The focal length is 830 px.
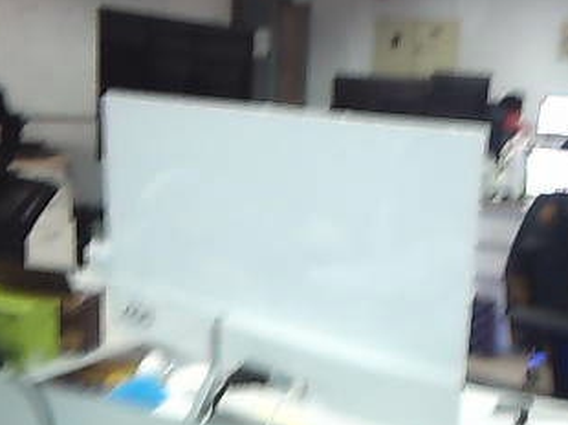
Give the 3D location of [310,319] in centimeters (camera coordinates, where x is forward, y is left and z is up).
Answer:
(88.9, -2.8, -11.5)

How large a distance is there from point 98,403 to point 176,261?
0.243 m

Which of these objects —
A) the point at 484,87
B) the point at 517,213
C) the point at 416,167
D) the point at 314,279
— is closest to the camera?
the point at 416,167

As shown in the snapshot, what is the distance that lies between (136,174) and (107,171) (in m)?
0.058

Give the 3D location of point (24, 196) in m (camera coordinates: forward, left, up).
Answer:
(2.455, 0.741, 0.041)

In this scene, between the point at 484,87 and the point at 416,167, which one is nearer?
the point at 416,167

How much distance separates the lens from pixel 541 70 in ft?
20.513

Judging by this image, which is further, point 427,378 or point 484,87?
point 484,87

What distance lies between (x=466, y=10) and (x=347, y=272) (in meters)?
6.010

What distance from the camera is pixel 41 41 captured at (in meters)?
5.227

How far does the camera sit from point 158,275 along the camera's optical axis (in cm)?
104.7

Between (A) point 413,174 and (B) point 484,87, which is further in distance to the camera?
(B) point 484,87

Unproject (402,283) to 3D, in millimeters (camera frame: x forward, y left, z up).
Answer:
(815, -117, -69)

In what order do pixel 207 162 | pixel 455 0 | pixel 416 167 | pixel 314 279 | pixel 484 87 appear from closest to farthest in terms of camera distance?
pixel 416 167 < pixel 314 279 < pixel 207 162 < pixel 484 87 < pixel 455 0

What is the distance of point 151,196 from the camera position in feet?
3.413

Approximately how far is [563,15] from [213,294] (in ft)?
19.086

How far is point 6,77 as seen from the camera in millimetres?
5019

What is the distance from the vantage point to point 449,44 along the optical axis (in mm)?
6556

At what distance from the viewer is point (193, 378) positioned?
1.029 m

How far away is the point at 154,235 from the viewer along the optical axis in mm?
1044

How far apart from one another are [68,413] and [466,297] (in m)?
0.415

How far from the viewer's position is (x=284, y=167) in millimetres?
890

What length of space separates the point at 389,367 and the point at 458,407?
8.1cm
